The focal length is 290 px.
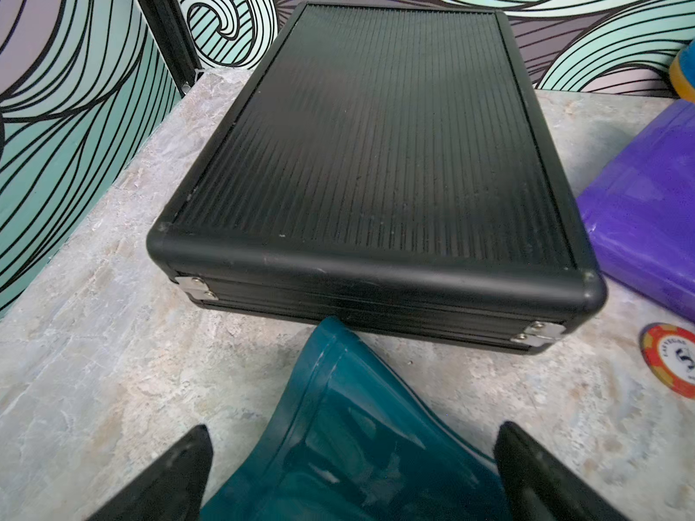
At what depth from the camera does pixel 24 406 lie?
156mm

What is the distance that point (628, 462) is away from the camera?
0.133 metres

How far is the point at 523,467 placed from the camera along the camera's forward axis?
0.076 metres

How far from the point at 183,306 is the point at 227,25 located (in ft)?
1.136

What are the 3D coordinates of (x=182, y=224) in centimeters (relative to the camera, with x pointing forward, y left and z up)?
(13.8, 7.7, 1.6)

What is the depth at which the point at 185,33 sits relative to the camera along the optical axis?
0.371 meters

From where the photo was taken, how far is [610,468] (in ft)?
0.433

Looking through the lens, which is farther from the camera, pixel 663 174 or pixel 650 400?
pixel 663 174

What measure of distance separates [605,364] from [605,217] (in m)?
0.084

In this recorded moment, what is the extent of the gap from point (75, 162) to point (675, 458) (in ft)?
1.523

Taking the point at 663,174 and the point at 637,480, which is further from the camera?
the point at 663,174

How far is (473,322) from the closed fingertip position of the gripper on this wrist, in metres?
0.074

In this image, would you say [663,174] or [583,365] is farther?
[663,174]

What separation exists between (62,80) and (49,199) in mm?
98

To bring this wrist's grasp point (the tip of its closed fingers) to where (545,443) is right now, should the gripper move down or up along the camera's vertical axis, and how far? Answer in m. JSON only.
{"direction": "down", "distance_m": 0.031}

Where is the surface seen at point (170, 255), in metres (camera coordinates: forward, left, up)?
(0.135, 0.080, 0.002)

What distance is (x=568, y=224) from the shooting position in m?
0.131

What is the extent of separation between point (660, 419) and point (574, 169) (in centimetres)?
18.1

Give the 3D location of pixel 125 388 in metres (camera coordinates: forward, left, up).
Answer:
(0.158, 0.119, -0.064)

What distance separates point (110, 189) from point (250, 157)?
0.162 meters

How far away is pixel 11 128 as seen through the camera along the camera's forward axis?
232 mm

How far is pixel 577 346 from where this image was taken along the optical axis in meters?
0.163

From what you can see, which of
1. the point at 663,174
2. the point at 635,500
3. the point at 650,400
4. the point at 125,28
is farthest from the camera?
the point at 125,28

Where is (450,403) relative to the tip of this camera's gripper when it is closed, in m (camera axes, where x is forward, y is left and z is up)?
(0.055, -0.051, -0.018)

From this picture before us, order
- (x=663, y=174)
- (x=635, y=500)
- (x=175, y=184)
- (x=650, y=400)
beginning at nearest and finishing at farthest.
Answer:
(x=635, y=500)
(x=650, y=400)
(x=663, y=174)
(x=175, y=184)

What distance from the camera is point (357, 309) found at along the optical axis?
0.477 feet

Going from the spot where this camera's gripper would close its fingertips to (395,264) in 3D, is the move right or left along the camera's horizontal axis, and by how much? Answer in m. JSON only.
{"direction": "right", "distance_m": 0.019}
